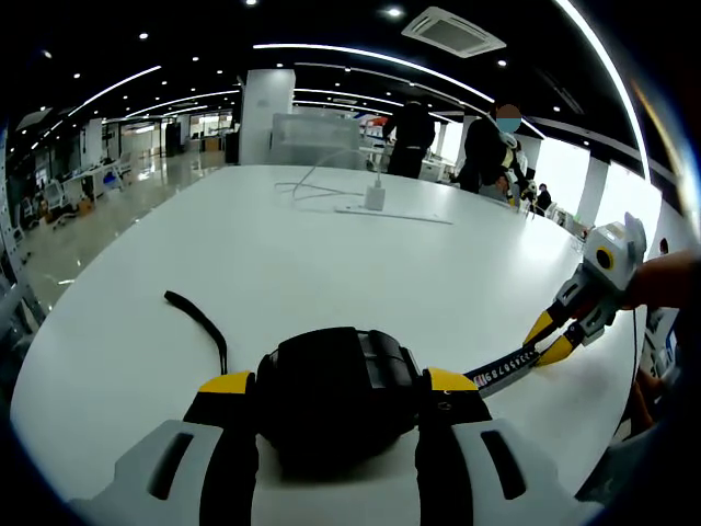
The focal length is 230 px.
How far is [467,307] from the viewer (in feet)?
0.848

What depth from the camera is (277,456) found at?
0.340 feet

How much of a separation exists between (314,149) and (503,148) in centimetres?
118.2

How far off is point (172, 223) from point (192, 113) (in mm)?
6333

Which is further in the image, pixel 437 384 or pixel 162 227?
pixel 162 227

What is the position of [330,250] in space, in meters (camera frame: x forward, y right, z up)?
(0.332, -0.023, 0.023)

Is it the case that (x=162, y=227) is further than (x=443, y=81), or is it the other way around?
(x=443, y=81)

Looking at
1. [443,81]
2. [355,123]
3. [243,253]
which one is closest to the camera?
[243,253]

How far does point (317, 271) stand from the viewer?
11.19 inches

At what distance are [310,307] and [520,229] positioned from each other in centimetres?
84.1

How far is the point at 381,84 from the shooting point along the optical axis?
179.94 inches

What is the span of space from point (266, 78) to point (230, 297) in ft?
18.182

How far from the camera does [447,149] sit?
5.241 metres

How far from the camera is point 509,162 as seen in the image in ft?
3.618

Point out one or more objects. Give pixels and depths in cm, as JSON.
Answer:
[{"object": "tape measure", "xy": [335, 390], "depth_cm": 7.4}]

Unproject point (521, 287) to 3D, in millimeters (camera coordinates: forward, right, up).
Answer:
(318, 308, -37)

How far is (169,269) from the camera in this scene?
23.9 cm

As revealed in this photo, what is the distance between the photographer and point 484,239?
0.487 m
